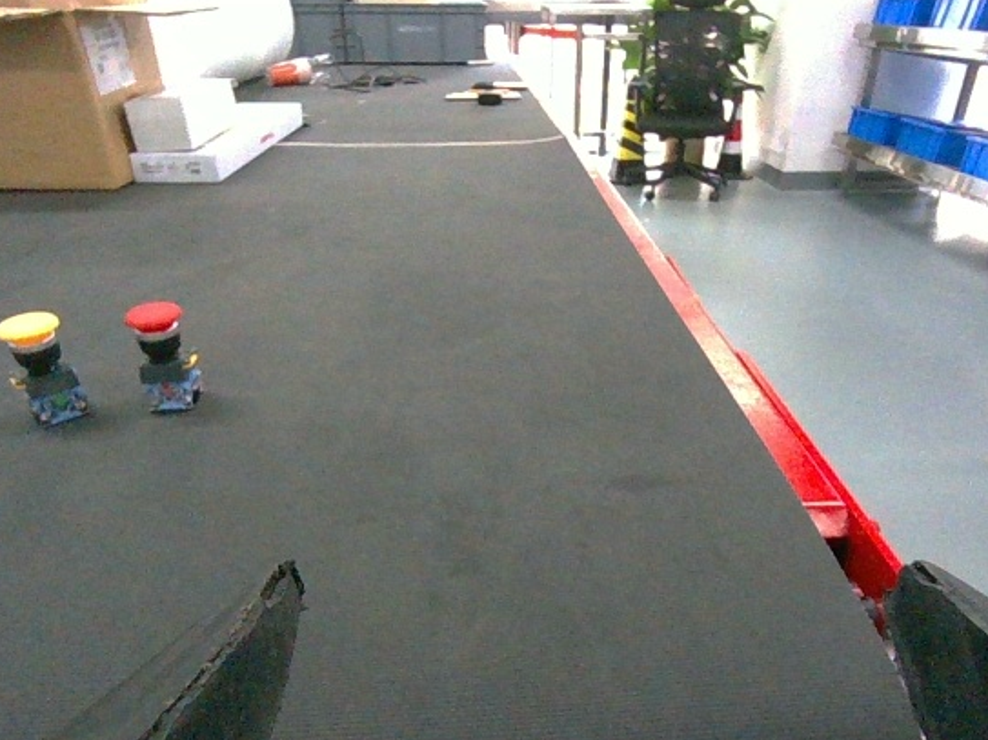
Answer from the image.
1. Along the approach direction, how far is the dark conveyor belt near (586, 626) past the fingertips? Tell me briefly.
About 20.3 cm, forward only.
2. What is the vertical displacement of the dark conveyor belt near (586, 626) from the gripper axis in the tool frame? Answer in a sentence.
I'd say 21.8 cm down.
